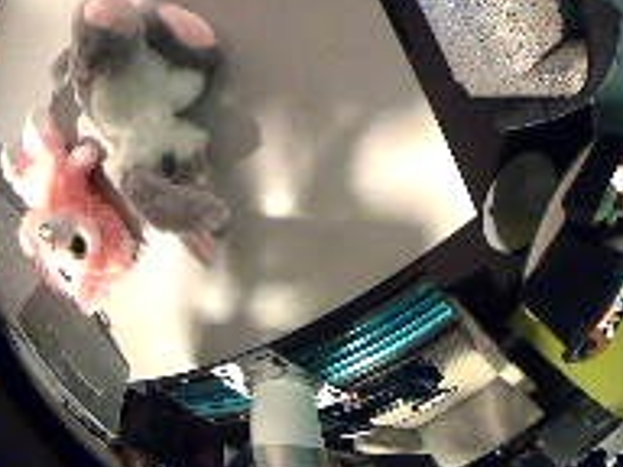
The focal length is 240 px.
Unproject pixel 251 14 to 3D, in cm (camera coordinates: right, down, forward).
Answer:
(-6.3, -15.9, 14.4)

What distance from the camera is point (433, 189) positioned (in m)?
0.21

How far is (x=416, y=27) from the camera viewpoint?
693mm

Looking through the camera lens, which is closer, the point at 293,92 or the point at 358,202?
the point at 293,92

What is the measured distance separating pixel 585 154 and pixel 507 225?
71.5 centimetres

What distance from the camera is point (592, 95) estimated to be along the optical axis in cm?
27.0

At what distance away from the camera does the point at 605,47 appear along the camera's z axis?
0.547 feet

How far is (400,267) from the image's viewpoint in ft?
0.83

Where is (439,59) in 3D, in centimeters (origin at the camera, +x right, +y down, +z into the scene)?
(52.5, -73.1, 75.5)

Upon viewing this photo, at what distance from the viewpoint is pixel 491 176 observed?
3.365 feet

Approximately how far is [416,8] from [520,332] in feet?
8.00

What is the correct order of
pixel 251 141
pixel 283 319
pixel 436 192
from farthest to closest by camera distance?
pixel 283 319
pixel 436 192
pixel 251 141

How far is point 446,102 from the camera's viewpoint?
0.85m

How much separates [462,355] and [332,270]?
41.89 inches

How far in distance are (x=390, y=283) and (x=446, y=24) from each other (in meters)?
0.85

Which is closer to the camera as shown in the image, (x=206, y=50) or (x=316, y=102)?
(x=206, y=50)

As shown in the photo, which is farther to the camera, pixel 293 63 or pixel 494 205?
pixel 494 205

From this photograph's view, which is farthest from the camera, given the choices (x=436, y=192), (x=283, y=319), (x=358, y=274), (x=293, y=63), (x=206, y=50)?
(x=283, y=319)

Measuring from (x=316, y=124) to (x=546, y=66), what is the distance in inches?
27.72

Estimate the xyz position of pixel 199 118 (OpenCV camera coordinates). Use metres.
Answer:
(-0.097, -0.083, 0.185)

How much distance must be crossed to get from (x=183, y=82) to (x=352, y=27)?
0.14 m

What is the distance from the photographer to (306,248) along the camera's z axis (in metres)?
0.24

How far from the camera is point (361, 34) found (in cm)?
14.7
